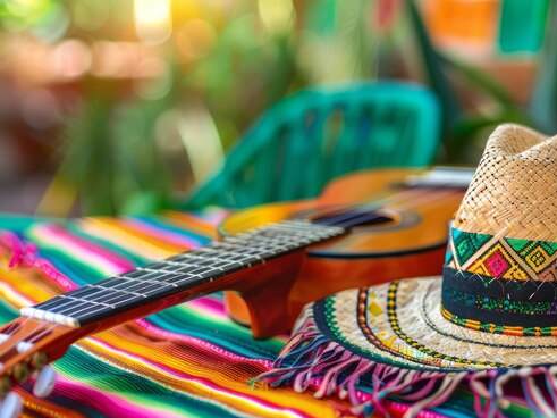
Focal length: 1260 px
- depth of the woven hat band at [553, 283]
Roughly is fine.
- 103 centimeters
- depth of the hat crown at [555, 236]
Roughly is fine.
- 103 centimeters
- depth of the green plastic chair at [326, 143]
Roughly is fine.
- 218 centimeters
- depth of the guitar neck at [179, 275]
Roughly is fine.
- 110 centimeters
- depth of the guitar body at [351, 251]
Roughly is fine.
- 124 centimeters
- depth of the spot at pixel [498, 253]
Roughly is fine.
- 104 centimeters
